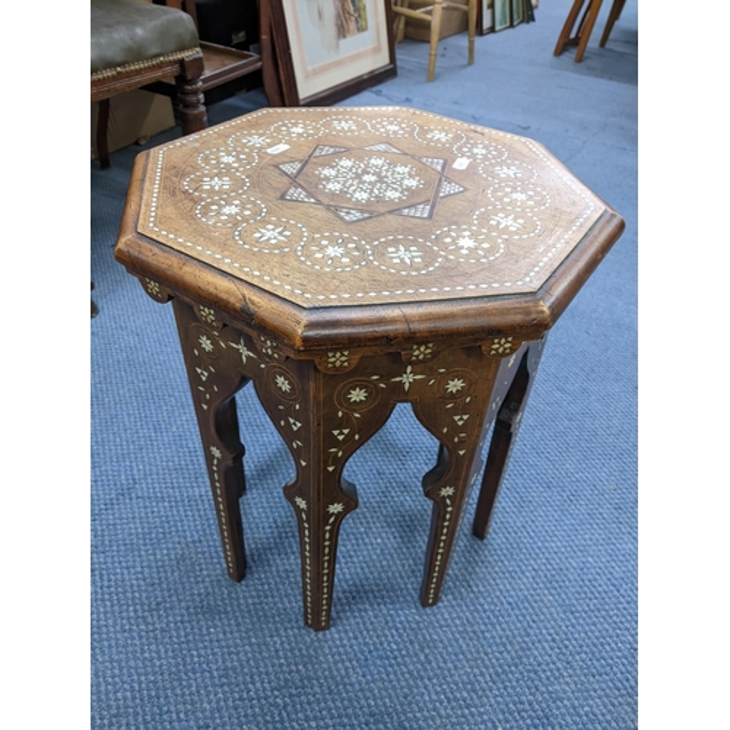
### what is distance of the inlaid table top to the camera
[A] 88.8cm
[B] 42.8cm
A

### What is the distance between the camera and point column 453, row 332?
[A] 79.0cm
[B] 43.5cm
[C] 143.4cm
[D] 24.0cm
A

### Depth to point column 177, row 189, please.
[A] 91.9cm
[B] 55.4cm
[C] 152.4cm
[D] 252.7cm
A

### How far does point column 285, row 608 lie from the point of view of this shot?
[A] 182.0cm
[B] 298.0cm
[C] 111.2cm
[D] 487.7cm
C

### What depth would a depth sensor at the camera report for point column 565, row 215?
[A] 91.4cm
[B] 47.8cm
A

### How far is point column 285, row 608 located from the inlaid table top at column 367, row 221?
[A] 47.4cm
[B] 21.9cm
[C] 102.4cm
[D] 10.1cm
A

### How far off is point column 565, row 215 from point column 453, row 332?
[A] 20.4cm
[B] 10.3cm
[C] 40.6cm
A

